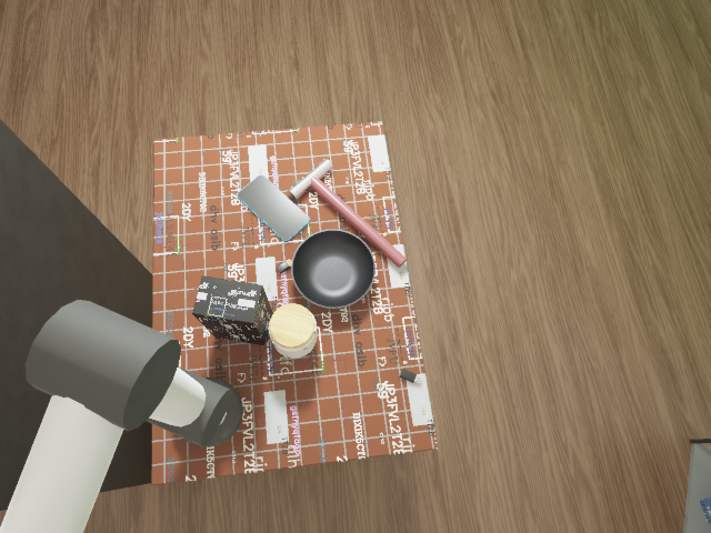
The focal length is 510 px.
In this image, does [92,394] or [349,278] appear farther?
[349,278]

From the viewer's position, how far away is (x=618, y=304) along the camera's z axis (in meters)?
2.009

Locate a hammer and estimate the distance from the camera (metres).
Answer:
[343,209], 1.055 metres

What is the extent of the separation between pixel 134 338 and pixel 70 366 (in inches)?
2.19

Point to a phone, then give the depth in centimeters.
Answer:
[273,208], 106.6 centimeters

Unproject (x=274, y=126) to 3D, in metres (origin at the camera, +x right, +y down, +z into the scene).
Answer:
(-0.349, -0.610, 2.201)

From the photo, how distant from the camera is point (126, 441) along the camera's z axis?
4.888 feet

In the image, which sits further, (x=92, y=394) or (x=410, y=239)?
(x=410, y=239)

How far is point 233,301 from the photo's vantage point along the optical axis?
81.2cm

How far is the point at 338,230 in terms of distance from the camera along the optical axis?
3.359 feet

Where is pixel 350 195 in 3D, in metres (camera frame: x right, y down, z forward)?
(-0.011, -0.152, 1.095)

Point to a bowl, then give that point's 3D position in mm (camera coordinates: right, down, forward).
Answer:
[333, 269], at (-44, 5, 1031)

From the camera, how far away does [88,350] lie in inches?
17.08

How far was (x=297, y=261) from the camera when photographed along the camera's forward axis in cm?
100.7

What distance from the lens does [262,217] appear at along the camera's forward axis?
3.469ft

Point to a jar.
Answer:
[292,331]

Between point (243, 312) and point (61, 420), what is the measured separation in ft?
1.249

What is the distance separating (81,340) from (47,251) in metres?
0.846

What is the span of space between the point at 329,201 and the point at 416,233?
3.420ft

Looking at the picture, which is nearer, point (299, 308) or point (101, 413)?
point (101, 413)

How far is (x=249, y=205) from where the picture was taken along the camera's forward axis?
1064mm
